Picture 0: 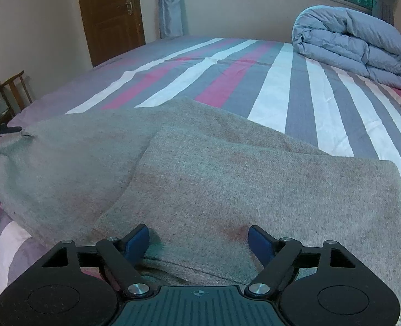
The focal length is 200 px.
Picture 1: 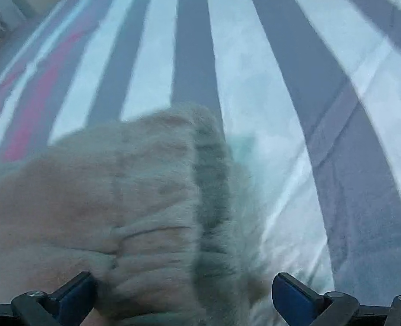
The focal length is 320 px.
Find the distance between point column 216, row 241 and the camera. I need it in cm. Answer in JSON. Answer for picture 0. {"value_cm": 12.9}
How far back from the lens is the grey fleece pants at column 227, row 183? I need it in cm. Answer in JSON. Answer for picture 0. {"value_cm": 17.6}
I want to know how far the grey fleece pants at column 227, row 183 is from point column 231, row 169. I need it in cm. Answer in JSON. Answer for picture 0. {"value_cm": 1.7}
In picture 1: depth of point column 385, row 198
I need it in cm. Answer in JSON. {"value_cm": 17.0}
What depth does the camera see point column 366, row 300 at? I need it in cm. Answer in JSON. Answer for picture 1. {"value_cm": 14.1}
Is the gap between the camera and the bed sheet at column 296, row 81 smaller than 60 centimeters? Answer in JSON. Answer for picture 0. {"value": true}
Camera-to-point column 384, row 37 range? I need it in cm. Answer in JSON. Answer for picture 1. {"value_cm": 25.2}
